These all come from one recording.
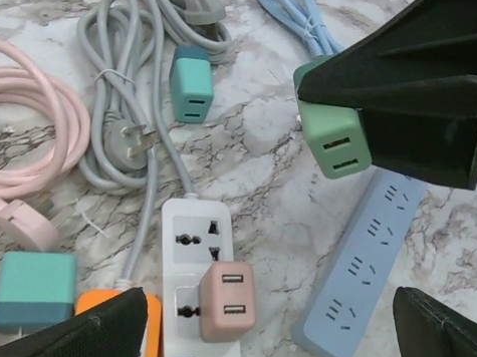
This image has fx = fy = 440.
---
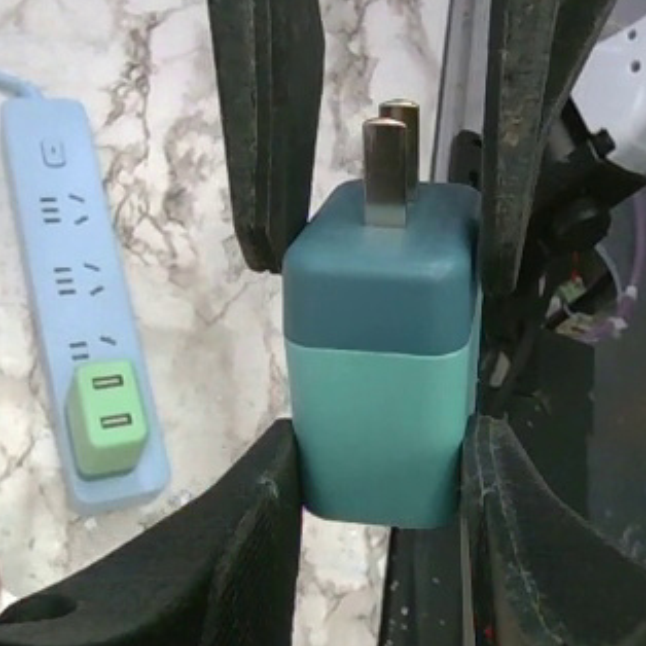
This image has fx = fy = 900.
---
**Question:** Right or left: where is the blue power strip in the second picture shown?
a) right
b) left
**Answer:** b) left

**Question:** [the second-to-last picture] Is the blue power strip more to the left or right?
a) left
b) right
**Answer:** b) right

